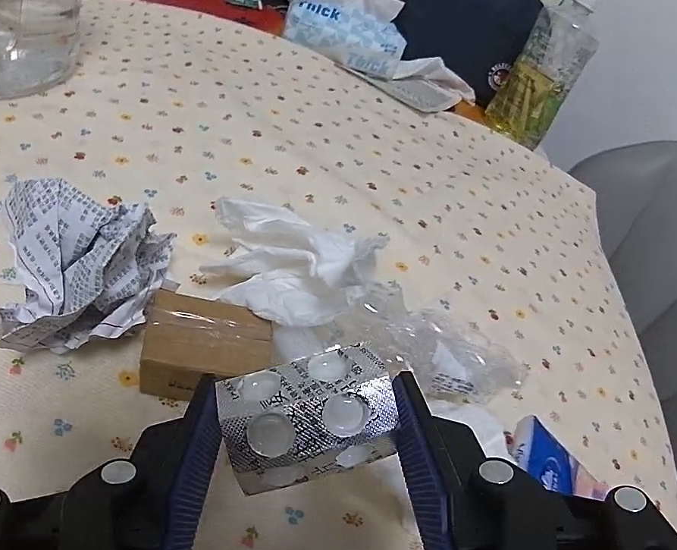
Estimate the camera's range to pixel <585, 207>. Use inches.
Roughly 20.6 inches.

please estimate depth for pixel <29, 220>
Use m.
Roughly 0.136 meters from the viewpoint.

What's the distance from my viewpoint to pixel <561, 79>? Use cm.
The depth is 50.8 centimeters.

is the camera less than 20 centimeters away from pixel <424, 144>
Nope

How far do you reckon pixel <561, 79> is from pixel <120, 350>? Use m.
Just about 0.574 meters.

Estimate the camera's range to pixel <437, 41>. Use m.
The camera is 0.576 meters from pixel <437, 41>.

